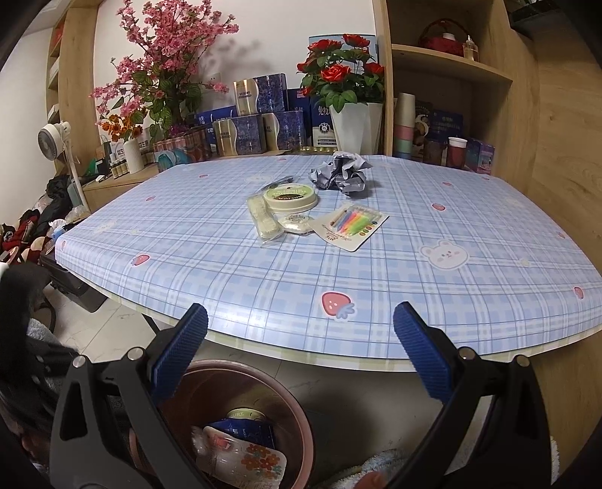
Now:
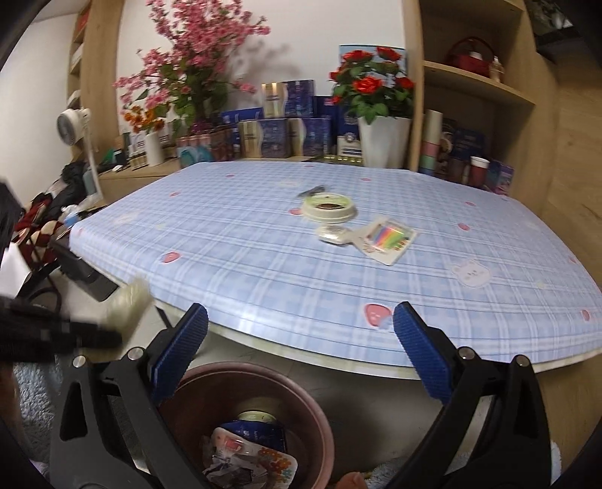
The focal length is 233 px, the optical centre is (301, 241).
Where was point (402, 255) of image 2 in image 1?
[367, 240]
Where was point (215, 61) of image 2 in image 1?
[187, 63]
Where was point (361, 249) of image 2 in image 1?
[322, 237]
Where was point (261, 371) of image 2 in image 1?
[238, 367]
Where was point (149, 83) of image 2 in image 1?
[124, 91]
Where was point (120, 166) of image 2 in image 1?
[102, 176]
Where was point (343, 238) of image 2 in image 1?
[304, 227]
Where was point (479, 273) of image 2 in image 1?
[455, 254]
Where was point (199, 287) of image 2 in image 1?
[164, 286]
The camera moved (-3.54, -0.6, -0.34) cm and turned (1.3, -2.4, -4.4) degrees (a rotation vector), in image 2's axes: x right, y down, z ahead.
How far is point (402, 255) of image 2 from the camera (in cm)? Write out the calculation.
Same point in image 1: (367, 240)
Lens distortion: too large to triangulate
Depth by eye ≈ 26.9 cm
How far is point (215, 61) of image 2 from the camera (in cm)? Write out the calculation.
Same point in image 1: (187, 63)
Lens distortion: too large to triangulate
Depth by eye ≈ 84.0 cm
